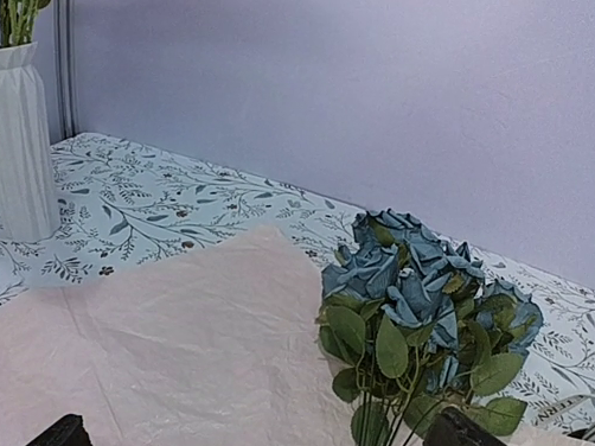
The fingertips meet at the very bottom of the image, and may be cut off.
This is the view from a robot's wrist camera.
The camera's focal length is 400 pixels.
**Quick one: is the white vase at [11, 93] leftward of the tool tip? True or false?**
true

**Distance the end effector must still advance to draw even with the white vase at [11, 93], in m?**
0.327

